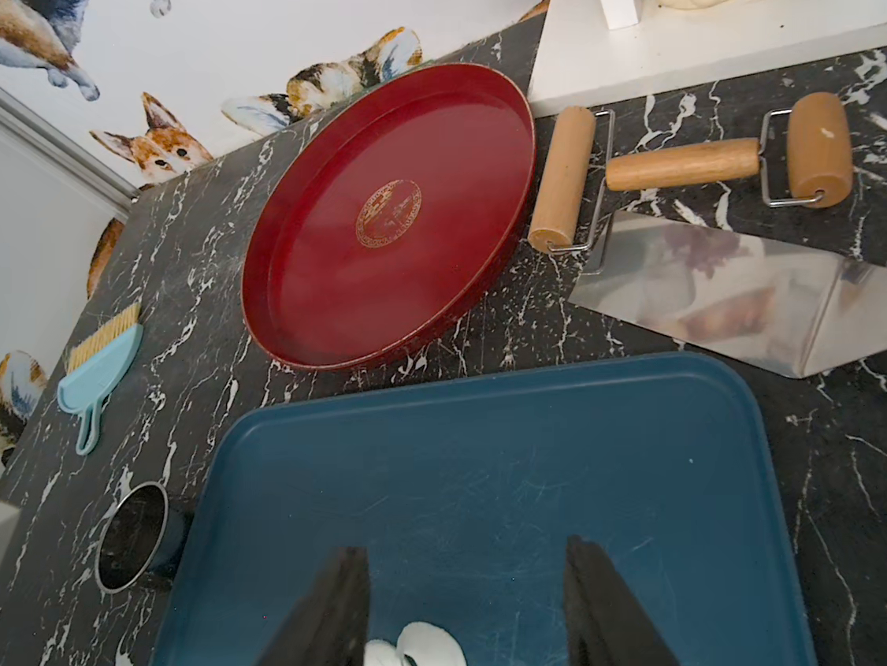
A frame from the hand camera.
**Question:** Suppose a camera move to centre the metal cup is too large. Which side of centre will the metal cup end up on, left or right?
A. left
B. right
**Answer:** B

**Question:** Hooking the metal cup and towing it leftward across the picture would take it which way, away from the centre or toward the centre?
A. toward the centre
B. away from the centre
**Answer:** B

